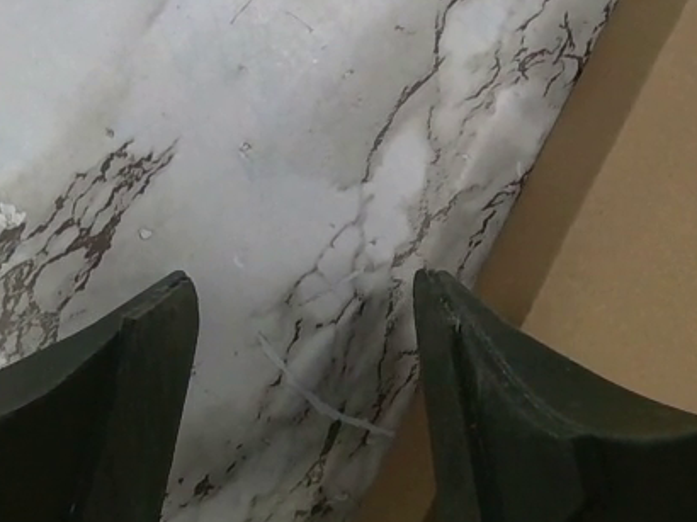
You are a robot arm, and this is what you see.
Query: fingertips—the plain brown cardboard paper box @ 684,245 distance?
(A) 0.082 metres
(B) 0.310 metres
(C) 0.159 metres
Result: (A)
